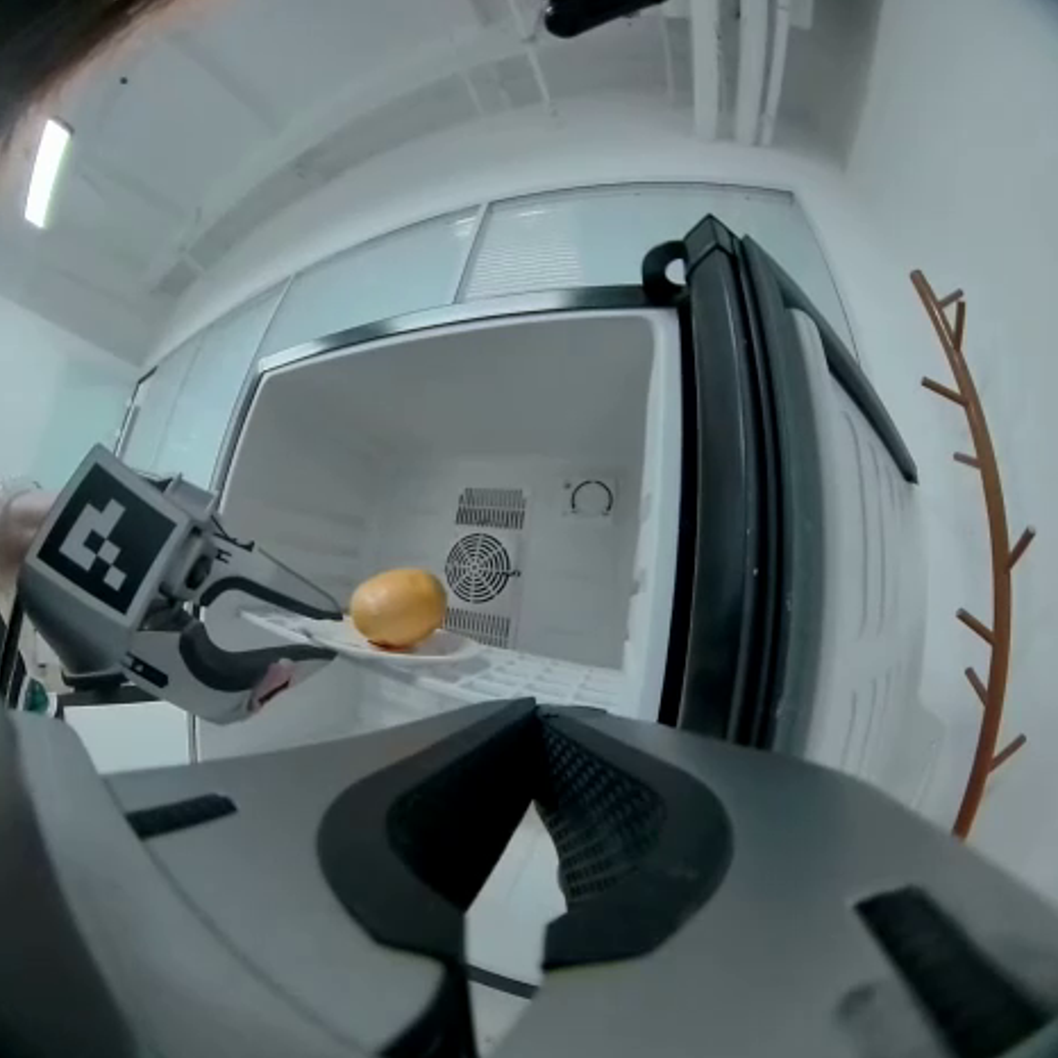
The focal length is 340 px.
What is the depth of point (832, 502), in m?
0.103
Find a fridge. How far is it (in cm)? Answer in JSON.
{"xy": [655, 486], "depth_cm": 15.6}
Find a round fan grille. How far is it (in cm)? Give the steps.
Location: (477, 564)
Edges: (454, 544), (500, 591)
Span in the image = √((500 - 454)² + (591 - 544)²) = 66 px
Actual span ≈ 7.9 cm
Depth = focal length × actual span / span in the image = 340 × 7.9 / 66 = 40.7 cm
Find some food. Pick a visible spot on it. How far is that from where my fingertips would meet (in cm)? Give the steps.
Where the fingertips would meet: pixel (511, 694), depth ≈ 10.7 cm
Food: pixel (398, 609), depth ≈ 22.9 cm
Ahead = object depth - fingertip depth = 22.9 - 10.7 = 12.2 cm
Right of the fingertips ≈ -8.8 cm
Down from the fingertips ≈ 0.0 cm
Straight-line distance = √(ahead² + right² + down²) = √(12.2² + (-8.8)² + 0.0²) = 15.0 cm
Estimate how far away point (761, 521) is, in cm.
9.9
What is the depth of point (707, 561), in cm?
11.2
